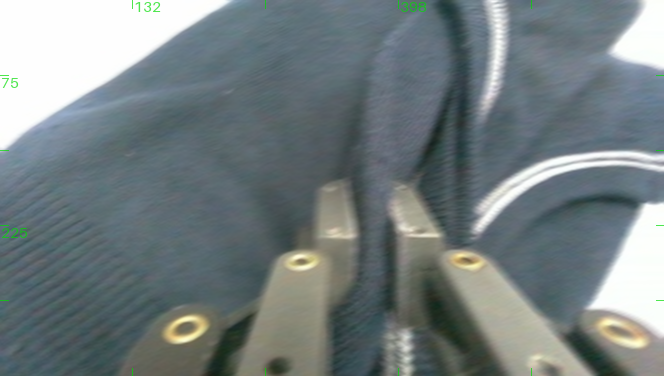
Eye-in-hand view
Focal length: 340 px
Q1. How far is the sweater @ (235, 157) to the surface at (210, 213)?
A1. 0.027 m.

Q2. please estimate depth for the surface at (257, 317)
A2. 0.057 m.

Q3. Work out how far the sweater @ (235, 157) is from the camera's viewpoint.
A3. 0.135 m.

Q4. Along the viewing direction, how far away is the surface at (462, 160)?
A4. 0.117 m.

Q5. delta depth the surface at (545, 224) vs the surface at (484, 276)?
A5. 0.088 m.

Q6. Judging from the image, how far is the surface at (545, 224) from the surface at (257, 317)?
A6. 0.148 m.

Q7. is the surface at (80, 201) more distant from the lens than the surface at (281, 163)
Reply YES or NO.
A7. NO.

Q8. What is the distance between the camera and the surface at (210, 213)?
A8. 0.119 m.

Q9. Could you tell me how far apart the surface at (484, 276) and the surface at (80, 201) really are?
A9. 0.113 m.

